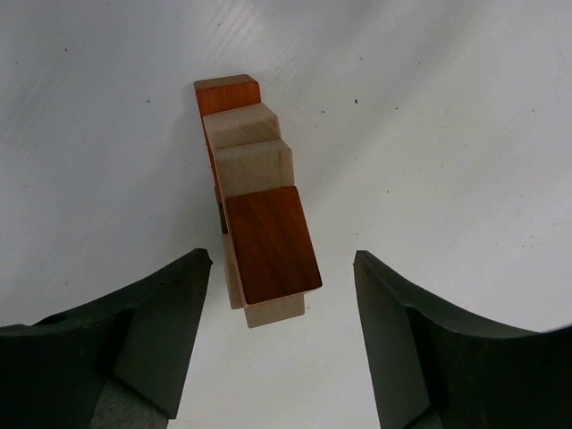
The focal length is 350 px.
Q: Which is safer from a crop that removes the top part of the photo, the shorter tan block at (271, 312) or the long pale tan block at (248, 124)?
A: The shorter tan block.
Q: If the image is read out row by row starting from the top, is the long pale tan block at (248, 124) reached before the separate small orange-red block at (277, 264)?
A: Yes.
